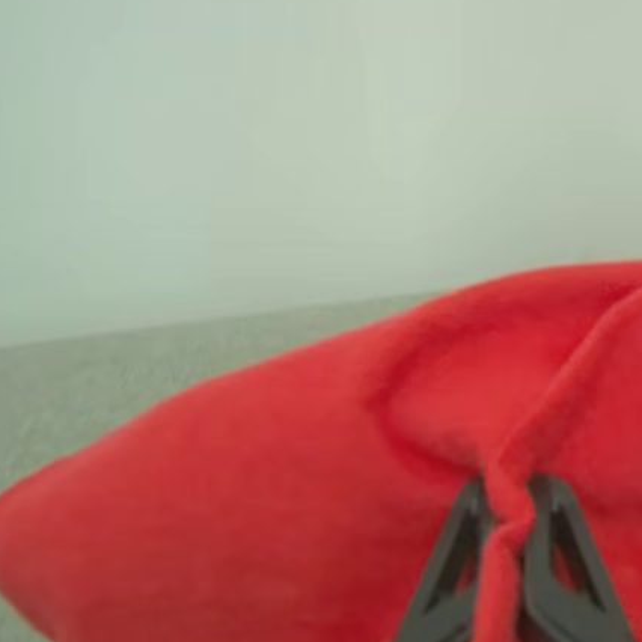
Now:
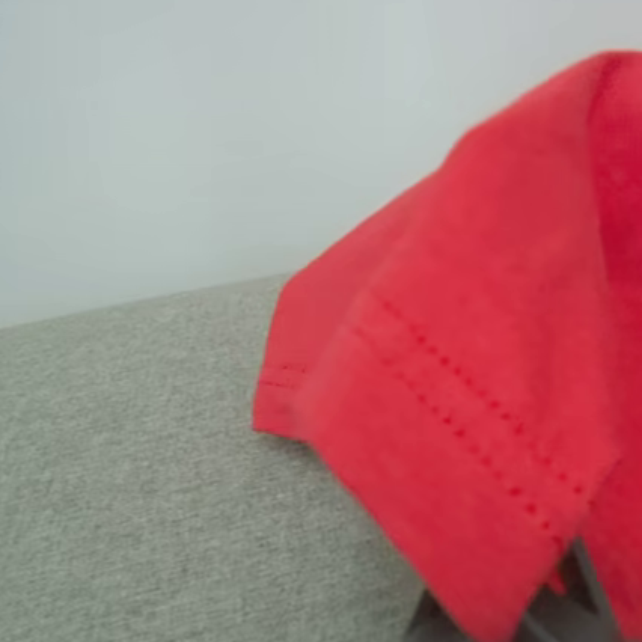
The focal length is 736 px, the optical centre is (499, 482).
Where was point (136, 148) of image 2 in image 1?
[139, 183]
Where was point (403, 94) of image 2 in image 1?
[392, 150]
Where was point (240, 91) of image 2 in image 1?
[240, 138]
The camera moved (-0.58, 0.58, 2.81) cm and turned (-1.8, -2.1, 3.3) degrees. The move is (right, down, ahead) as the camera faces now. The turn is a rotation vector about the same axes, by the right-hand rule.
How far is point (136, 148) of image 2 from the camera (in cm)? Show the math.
Same point in image 1: (139, 183)
Lens distortion: too large to triangulate
Estimated depth ~ 36.2 cm
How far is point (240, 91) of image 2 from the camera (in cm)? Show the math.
Same point in image 1: (240, 138)
Lens distortion: too large to triangulate
Estimated depth ~ 35.8 cm
